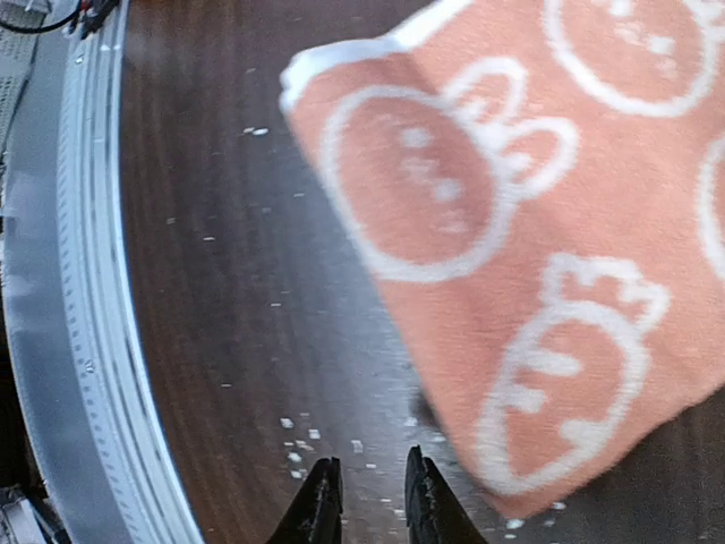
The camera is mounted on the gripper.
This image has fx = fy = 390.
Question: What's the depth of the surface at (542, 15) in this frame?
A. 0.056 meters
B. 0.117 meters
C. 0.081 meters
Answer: C.

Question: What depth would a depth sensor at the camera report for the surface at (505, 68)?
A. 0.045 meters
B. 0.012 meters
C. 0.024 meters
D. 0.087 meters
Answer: D.

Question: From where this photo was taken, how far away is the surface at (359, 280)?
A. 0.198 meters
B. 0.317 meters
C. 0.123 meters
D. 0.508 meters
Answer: C.

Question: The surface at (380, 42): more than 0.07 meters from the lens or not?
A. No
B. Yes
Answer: B.

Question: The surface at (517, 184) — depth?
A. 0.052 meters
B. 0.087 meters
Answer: B.

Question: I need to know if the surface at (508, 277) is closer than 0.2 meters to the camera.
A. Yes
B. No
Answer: A.

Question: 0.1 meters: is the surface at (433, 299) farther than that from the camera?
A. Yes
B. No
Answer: B.

